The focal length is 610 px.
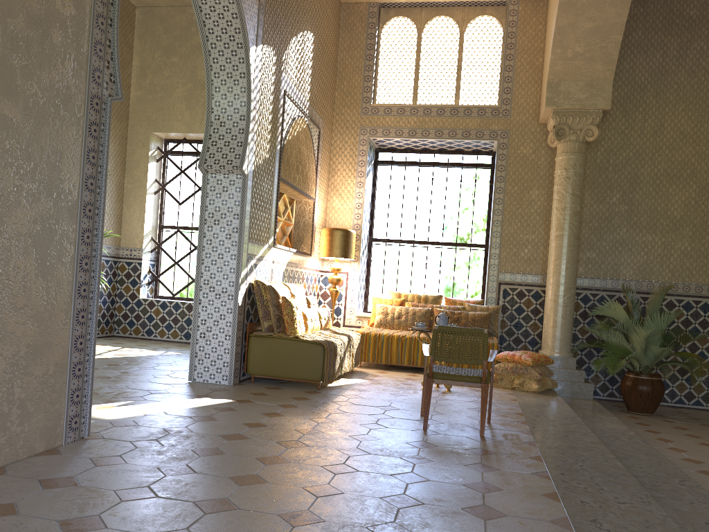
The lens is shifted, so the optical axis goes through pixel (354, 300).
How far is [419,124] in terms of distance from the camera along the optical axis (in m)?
13.5

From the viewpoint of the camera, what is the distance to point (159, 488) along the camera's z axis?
14.5 feet

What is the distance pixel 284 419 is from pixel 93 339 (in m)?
2.36

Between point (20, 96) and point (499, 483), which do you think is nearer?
point (20, 96)

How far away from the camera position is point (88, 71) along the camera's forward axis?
5.29 meters

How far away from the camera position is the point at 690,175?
1245 centimetres

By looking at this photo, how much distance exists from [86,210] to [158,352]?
24.5 feet

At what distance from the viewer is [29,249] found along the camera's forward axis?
15.6 feet

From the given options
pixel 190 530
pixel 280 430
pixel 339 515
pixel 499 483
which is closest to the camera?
pixel 190 530

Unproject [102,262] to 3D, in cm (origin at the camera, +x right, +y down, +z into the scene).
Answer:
(-584, -88, 1423)

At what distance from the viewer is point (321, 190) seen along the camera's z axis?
1332 centimetres

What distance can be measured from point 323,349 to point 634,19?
9.68m

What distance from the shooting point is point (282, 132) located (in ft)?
34.2

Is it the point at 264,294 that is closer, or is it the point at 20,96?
the point at 20,96

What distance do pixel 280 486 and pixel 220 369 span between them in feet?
15.2

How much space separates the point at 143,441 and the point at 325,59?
964cm

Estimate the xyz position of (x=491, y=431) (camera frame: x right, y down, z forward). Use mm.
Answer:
(1608, 1539, 7171)

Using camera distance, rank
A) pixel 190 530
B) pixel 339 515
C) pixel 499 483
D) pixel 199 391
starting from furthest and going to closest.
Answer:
pixel 199 391 > pixel 499 483 > pixel 339 515 > pixel 190 530

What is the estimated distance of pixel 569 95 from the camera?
1183 cm

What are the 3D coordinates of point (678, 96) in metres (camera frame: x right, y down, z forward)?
(6.61, -4.15, 12.49)

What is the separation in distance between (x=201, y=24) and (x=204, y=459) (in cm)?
627

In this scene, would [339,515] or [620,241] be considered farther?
[620,241]

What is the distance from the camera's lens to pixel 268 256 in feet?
33.7
